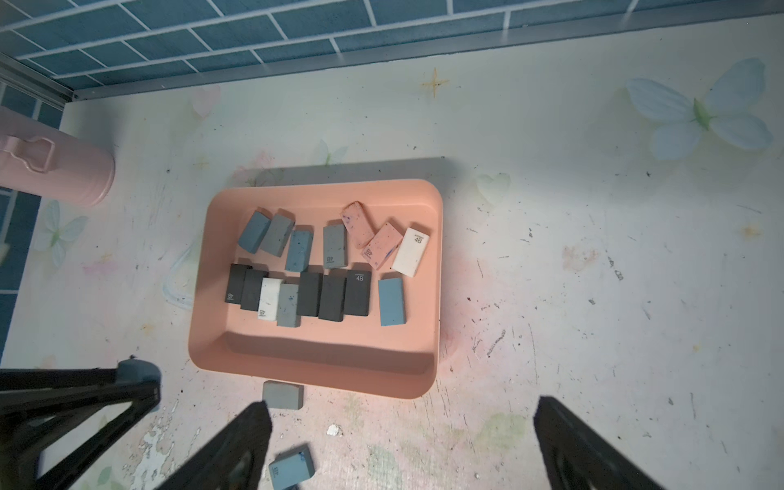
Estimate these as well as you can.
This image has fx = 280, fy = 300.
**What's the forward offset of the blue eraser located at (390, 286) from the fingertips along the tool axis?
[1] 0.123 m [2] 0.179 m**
[2]

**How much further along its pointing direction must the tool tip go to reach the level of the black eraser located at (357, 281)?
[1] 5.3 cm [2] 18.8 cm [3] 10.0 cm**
[2]

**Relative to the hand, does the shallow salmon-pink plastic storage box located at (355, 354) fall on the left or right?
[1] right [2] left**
[2]

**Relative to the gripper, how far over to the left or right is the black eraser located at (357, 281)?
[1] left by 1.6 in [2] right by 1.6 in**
[1]

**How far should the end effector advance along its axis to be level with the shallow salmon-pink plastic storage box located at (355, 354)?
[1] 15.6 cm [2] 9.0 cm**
[1]

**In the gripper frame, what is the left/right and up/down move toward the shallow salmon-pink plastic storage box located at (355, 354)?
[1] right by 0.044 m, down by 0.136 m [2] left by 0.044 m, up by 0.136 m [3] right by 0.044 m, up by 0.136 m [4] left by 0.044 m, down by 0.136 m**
[4]

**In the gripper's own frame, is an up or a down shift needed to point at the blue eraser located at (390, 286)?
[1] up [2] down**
[2]

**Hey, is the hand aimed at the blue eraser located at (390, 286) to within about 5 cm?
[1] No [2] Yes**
[1]

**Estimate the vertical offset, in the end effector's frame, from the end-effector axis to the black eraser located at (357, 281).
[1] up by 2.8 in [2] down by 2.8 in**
[2]

